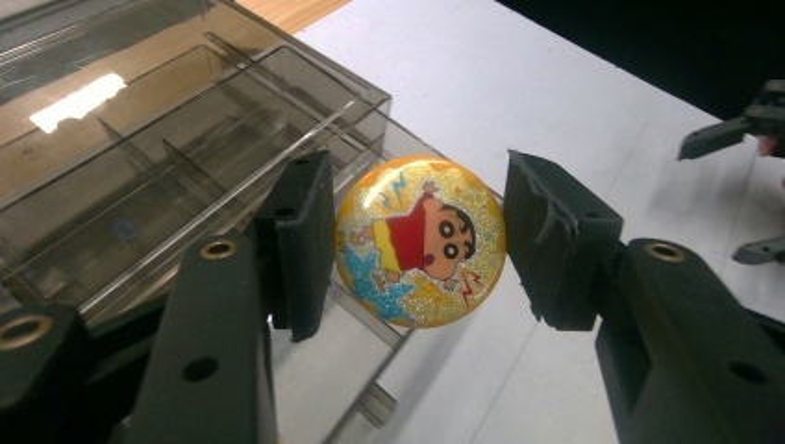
The round badge has a width of 0.038 m.
